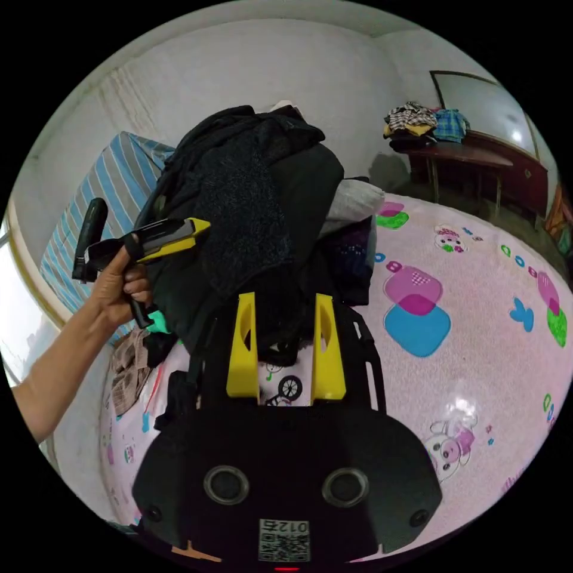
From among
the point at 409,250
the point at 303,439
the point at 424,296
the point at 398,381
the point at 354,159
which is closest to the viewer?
the point at 303,439

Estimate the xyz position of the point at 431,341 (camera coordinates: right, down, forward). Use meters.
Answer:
(0.246, 0.081, 0.219)

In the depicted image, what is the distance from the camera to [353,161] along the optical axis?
4.967 feet

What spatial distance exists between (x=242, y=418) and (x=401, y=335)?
304 mm

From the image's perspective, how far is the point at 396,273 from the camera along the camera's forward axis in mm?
343

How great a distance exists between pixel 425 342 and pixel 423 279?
15.2 cm

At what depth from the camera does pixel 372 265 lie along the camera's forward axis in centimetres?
32.6

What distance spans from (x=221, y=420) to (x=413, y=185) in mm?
2864

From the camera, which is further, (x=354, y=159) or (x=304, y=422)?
(x=354, y=159)

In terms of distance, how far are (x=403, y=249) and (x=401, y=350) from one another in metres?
0.278

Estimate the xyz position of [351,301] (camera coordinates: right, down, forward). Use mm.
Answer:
(131, 14, 330)

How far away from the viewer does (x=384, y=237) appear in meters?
0.437

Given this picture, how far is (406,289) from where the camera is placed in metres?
0.305

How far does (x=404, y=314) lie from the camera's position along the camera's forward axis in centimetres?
27.6

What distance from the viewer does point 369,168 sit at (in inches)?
63.90

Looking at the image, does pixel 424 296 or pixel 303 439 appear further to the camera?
pixel 424 296

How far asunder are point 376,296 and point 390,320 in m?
0.065

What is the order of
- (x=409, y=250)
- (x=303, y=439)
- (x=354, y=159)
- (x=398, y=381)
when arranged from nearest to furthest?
(x=303, y=439), (x=398, y=381), (x=409, y=250), (x=354, y=159)

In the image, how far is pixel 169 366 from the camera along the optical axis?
0.462 meters

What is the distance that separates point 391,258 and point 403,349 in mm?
240

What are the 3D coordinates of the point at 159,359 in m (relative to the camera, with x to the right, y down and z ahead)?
(-0.468, 0.237, 0.486)

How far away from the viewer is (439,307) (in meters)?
0.247

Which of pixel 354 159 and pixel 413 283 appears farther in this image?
pixel 354 159
